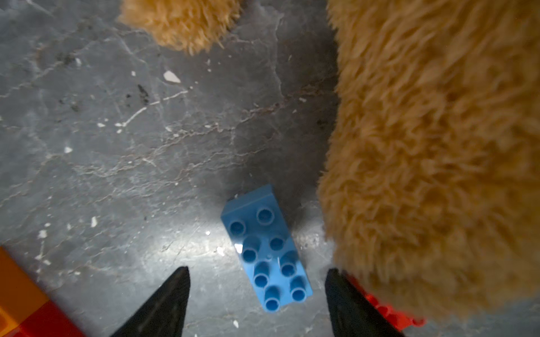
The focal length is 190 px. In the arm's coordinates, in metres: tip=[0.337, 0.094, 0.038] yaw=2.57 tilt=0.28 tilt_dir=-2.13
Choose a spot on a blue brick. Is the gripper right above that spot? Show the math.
Blue brick: pixel (267, 250)
Spot straight below the gripper: (262, 265)
Gap right in the image ≈ 0.002 m
Gap up in the image ≈ 0.007 m
Image right, in the arm's axes = (cos(yaw), sin(yaw)) = (cos(2.57), sin(2.57)) = (-0.841, 0.541)
Image up, in the arm's axes = (-sin(yaw), cos(yaw)) = (-0.541, -0.841)
Move = gap right × image right + gap up × image up = 0.002 × (-0.841, 0.541) + 0.007 × (-0.541, -0.841) = (-0.005, -0.005) m
New position = tip + move = (0.337, 0.094) + (-0.005, -0.005) = (0.332, 0.089) m
Length of the move = √((-0.005)² + (-0.005)²) = 0.007 m
Lined up (within 0.02 m)? 0.007 < 0.02, so yes
